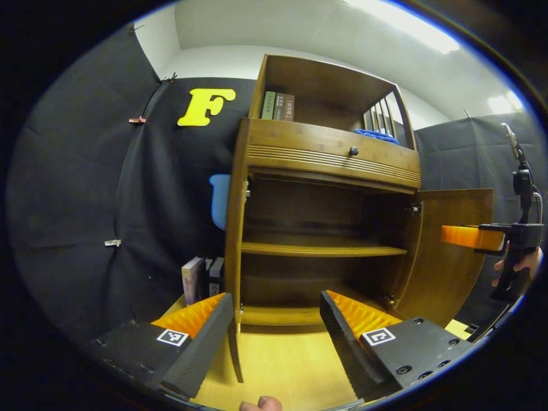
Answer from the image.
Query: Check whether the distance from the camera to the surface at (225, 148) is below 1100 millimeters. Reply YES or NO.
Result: YES
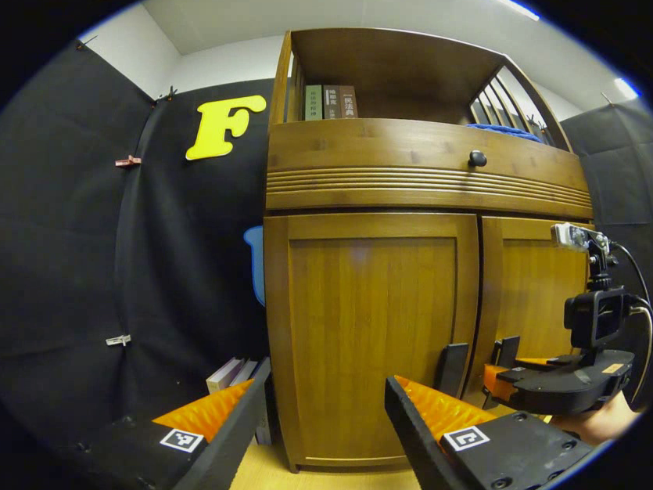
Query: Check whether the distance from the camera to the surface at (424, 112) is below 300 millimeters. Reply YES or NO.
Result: NO
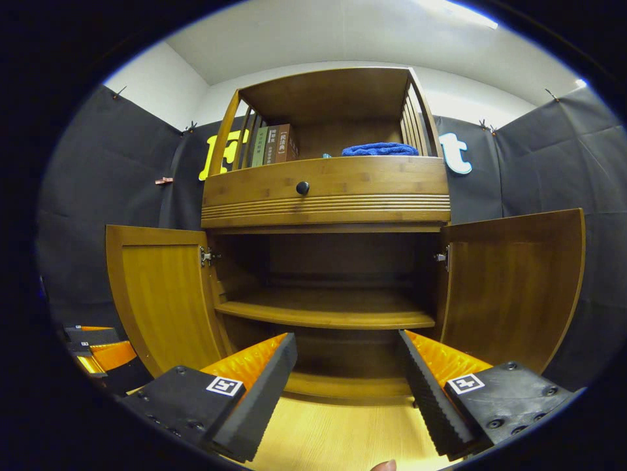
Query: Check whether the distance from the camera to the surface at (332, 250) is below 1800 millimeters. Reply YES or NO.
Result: YES
